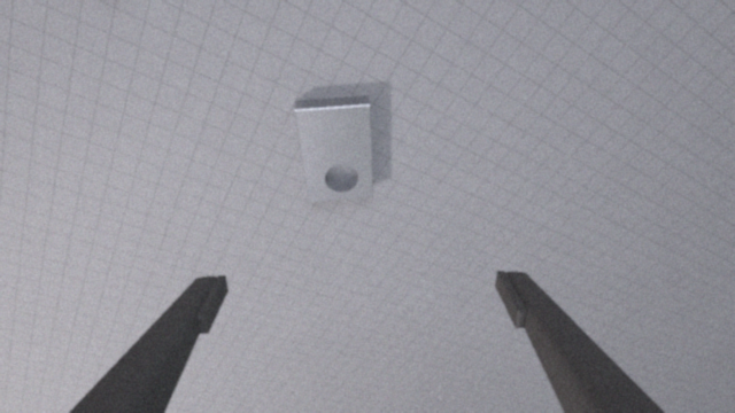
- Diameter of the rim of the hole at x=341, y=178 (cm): 2 cm
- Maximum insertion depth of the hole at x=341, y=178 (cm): 1 cm
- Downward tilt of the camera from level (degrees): 52 degrees
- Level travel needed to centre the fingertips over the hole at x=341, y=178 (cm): 5 cm
